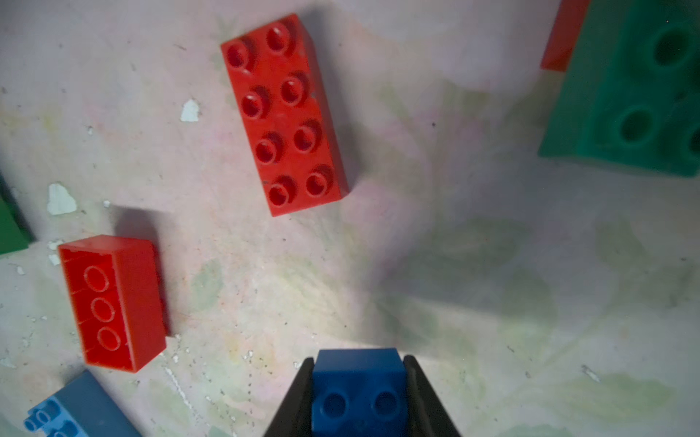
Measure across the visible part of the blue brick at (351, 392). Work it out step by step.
True size ~ 3.0 cm
Opposite edges: (313, 392), (406, 392)
Size in the image = 406 - 313 = 93 px
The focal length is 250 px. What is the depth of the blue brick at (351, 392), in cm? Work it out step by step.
Depth = focal length * true size / size in the image = 250 * 3.0 / 93 = 8.1 cm
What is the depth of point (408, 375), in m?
0.082
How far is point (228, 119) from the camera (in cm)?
11.9
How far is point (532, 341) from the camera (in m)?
0.121
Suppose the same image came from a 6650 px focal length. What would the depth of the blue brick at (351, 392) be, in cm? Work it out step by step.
Depth = focal length * true size / size in the image = 6650 * 3.0 / 93 = 214.5 cm
